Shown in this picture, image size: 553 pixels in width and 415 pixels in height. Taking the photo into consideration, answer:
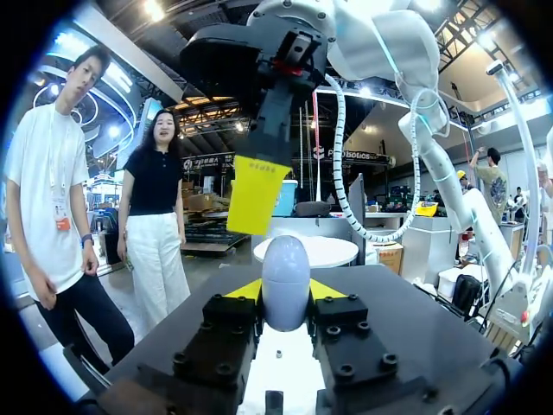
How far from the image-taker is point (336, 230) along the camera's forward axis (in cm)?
145.4

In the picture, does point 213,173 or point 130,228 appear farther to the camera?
point 213,173

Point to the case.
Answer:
(285, 278)

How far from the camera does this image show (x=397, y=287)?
0.450 metres

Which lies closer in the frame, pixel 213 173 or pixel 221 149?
pixel 213 173

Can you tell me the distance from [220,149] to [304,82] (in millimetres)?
6725

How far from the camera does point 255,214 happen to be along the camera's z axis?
9.8 centimetres

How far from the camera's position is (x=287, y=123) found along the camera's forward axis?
0.298 ft

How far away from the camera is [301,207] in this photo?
1.440 m

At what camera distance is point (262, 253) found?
3.284 ft

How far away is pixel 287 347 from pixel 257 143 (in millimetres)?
315

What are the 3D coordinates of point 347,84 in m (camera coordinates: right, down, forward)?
(1.255, -2.533, 2.819)

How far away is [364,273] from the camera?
60.8 cm

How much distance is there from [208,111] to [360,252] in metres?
6.301

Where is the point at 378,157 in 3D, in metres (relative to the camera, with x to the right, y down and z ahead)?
(2.891, -1.651, 4.892)

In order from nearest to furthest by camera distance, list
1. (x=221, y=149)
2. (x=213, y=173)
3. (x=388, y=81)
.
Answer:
(x=388, y=81), (x=213, y=173), (x=221, y=149)

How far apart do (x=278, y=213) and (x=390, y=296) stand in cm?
124.6

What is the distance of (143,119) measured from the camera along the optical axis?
220.7cm
